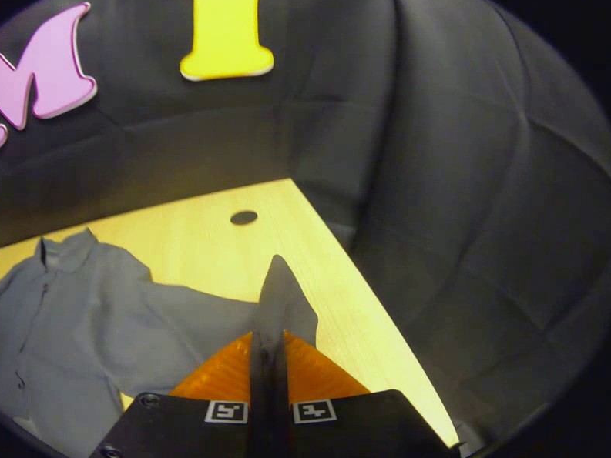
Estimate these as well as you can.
What distance separates the table seen at (199,239) from the camera? 39.6 centimetres.
Figure out whether pixel (453,251) or pixel (201,71) is nearer the camera. Pixel (201,71).
Along the viewing direction, how far away is pixel (179,290)? 29.0 centimetres.
What is the true 3D distance from the table seen at (199,239) to pixel (201,71)? 33.7 centimetres.
From the camera's point of view, is pixel (284,238) more than 19 centimetres away? Answer yes or no. Yes.
How far are pixel (284,238) and pixel (453,251) from each other? 33.2 centimetres.
Estimate the camera's range to pixel (175,376). 19.1 centimetres.
